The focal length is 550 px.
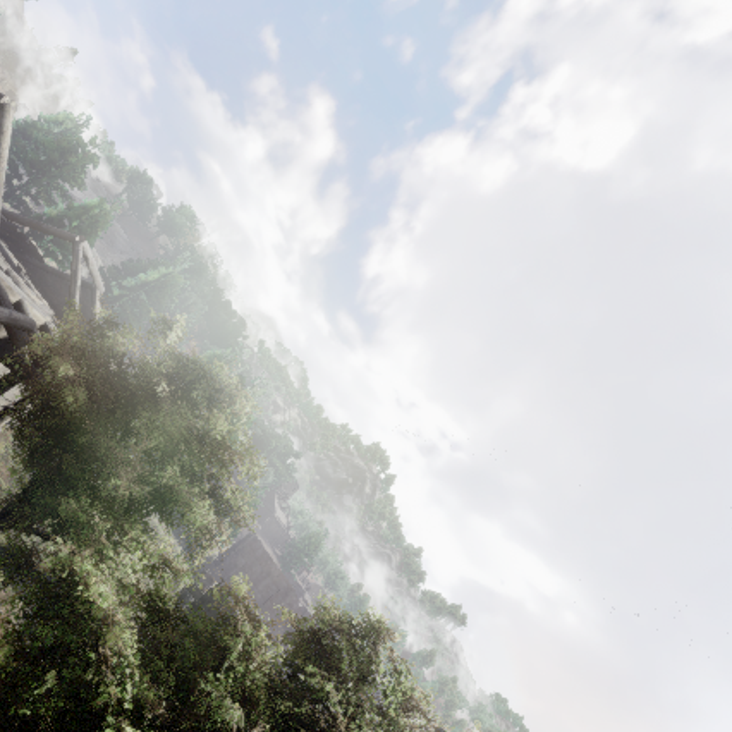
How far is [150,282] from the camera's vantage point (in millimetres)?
43886

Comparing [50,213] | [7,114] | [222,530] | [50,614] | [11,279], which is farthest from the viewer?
[50,213]

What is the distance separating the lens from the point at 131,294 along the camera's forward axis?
43.6m

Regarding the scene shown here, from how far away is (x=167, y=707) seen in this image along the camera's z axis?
754cm

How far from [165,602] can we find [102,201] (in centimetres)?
3307

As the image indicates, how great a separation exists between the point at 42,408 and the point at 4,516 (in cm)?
336

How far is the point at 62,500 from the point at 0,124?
40.3 ft

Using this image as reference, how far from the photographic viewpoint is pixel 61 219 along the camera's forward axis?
3215cm

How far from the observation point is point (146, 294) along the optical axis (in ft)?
145

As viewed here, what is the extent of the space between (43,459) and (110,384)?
2.73 m

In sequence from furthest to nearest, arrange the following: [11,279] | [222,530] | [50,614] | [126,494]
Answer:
[11,279] → [222,530] → [126,494] → [50,614]

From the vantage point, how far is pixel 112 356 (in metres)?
15.1

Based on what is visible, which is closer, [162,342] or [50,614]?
[50,614]

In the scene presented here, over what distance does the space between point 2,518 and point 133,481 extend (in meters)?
4.87

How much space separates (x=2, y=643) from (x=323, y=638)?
6357mm

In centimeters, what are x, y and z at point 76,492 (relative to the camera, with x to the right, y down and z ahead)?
(-662, 278, 1186)

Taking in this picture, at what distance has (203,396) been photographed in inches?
584

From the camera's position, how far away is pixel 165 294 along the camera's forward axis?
44581 mm

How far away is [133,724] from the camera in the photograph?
7.27m

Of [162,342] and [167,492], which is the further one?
[162,342]

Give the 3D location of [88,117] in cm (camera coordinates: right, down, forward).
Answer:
(-3130, -2746, 5630)

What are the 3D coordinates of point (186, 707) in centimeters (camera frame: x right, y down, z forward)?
(-267, 480, 787)

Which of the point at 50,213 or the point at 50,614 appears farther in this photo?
the point at 50,213
